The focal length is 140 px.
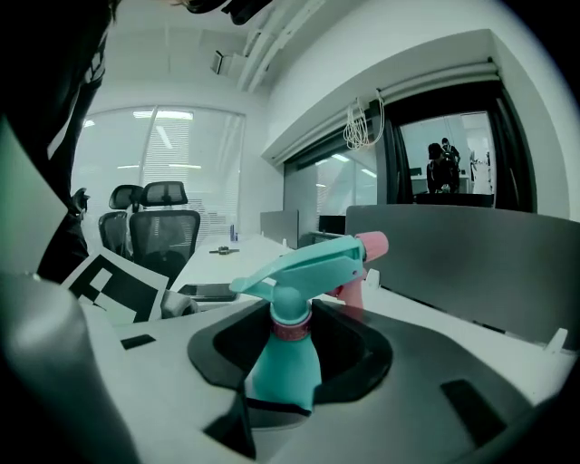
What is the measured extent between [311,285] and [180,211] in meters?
1.07

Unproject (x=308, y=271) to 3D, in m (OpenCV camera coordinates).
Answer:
(0.012, 0.024, 0.086)

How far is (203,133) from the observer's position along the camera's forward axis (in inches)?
49.47

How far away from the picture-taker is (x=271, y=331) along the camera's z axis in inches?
3.58

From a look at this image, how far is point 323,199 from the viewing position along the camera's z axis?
145.4cm

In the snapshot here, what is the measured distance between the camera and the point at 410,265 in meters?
0.28

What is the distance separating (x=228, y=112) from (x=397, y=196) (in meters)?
2.04

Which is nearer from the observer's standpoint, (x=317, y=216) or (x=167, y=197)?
(x=167, y=197)

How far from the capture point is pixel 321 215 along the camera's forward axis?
1.52 m

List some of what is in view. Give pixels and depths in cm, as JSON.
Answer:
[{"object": "pink threaded collar", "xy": [290, 328], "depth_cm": 8.3}]

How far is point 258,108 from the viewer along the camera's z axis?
57.72 inches

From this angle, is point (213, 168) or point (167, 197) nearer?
point (167, 197)

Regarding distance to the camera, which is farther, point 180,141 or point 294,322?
point 180,141

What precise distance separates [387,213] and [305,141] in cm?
112.1

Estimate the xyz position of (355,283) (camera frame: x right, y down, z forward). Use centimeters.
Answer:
(4.8, 3.6, 9.2)

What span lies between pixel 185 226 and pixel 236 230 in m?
0.84

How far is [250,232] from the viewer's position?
1734mm

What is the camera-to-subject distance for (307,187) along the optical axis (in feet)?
5.35
